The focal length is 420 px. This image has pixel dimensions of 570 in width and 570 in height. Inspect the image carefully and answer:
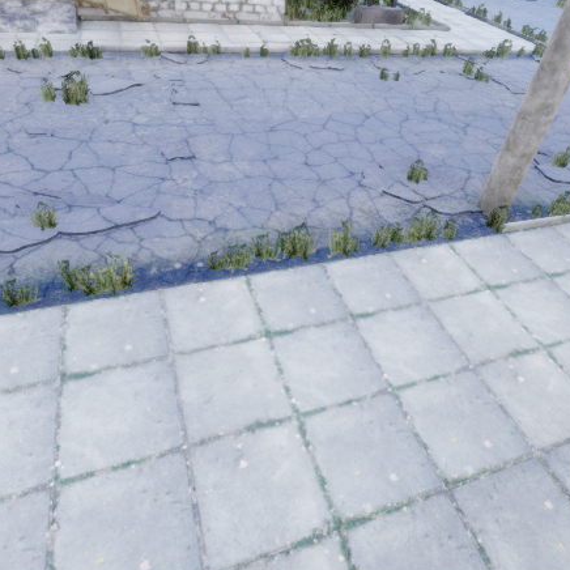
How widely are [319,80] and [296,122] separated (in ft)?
9.23

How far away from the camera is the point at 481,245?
599 cm

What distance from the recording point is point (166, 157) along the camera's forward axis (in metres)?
7.18

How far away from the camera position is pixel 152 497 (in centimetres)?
332

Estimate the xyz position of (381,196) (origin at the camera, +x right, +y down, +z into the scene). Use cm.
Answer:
(160, -145, 680)

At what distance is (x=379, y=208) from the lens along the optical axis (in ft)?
21.4

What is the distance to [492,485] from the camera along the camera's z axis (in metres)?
3.47

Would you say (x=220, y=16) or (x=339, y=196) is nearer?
(x=339, y=196)

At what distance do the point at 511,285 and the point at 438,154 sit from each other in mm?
3728

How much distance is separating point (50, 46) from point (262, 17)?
729 centimetres

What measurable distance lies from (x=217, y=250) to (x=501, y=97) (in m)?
9.69

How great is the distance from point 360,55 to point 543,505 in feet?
41.3

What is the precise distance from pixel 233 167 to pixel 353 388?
4544 millimetres

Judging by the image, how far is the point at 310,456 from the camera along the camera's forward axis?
3597mm

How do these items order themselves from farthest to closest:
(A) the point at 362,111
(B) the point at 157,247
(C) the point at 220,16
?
(C) the point at 220,16 > (A) the point at 362,111 > (B) the point at 157,247

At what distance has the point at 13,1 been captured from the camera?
1242cm

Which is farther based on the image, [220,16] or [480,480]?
[220,16]

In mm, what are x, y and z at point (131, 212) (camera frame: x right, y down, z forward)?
(-2105, -1003, 5968)

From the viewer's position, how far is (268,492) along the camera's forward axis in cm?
337

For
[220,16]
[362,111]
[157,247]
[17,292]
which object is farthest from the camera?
[220,16]

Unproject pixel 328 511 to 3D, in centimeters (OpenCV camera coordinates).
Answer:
(36, 180, 328)

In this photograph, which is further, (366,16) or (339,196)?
(366,16)

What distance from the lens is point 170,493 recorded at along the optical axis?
132 inches
